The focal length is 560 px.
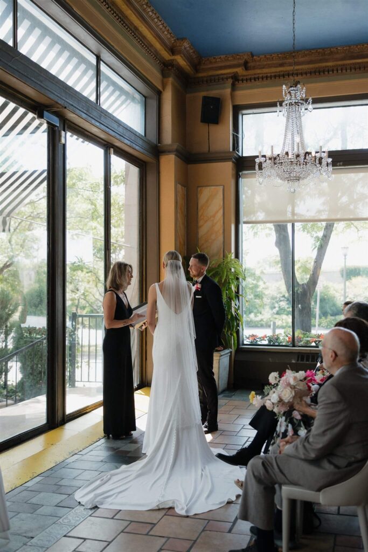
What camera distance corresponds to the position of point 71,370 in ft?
18.3

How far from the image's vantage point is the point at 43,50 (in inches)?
194

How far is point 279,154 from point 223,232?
159 cm

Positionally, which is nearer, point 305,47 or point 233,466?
point 233,466

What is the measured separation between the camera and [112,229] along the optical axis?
21.2 feet

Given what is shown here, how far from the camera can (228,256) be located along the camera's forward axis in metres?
7.46

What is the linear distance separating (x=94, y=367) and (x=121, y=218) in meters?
1.85

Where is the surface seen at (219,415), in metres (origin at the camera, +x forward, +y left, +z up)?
(5.97, -0.38, -1.49)

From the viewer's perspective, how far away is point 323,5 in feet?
20.4

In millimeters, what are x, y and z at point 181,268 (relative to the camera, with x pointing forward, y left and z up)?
(4500, 22, 63)

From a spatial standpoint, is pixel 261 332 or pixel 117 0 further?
pixel 261 332

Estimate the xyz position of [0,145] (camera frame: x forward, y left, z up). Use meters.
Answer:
(4.46, 1.46, 1.04)

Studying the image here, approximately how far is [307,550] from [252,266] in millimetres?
5366

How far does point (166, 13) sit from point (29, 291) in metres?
3.62

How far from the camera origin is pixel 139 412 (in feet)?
20.0

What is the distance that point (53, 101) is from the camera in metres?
4.84

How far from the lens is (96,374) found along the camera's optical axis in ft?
19.9

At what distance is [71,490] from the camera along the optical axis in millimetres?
3768

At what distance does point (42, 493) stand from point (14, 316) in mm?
1531

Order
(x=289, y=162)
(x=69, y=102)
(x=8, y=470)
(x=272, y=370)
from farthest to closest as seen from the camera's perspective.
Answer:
1. (x=272, y=370)
2. (x=289, y=162)
3. (x=69, y=102)
4. (x=8, y=470)

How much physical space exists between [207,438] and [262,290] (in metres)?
3.32

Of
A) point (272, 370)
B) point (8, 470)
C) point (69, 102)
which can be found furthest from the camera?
point (272, 370)
